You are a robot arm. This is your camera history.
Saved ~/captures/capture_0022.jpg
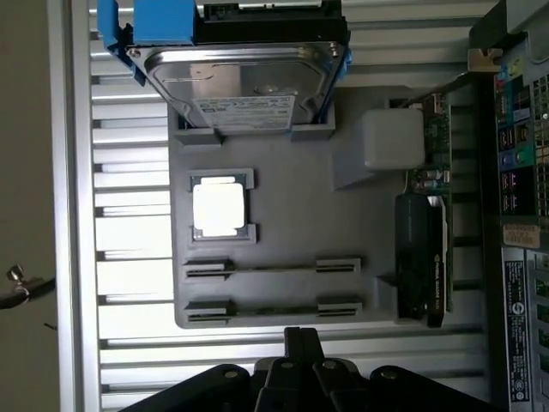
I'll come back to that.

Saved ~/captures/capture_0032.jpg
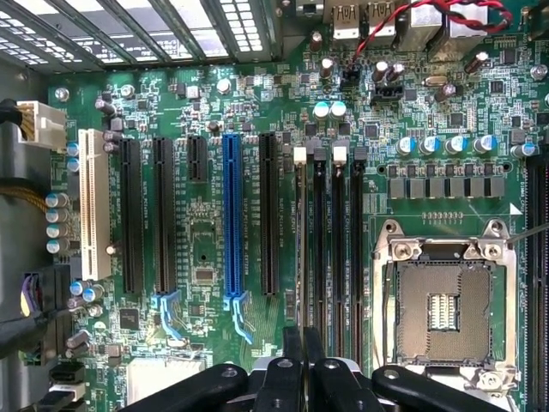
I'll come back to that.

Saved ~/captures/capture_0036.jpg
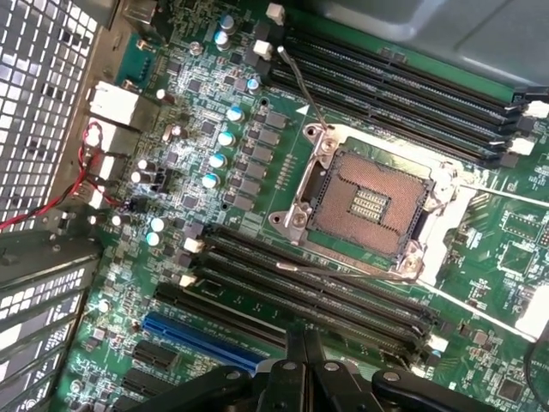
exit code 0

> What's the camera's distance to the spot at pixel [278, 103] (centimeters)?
20.1 centimetres
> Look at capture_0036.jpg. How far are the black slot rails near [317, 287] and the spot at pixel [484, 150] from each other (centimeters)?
12.5 centimetres
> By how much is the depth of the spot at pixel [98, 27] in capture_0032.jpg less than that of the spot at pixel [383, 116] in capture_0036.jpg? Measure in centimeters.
3.7 centimetres
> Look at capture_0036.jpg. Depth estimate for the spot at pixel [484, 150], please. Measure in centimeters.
19.3 centimetres
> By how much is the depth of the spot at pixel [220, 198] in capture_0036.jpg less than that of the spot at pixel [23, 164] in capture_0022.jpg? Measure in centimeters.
98.4 centimetres
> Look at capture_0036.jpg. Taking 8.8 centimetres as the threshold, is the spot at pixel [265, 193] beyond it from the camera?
Yep
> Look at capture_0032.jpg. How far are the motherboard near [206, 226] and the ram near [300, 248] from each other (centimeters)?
5.7 centimetres
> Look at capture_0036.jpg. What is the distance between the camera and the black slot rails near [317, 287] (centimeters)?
20.2 centimetres
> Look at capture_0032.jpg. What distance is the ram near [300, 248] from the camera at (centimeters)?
19.2 centimetres
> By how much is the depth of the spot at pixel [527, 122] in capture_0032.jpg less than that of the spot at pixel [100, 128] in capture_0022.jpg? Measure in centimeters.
12.6 centimetres
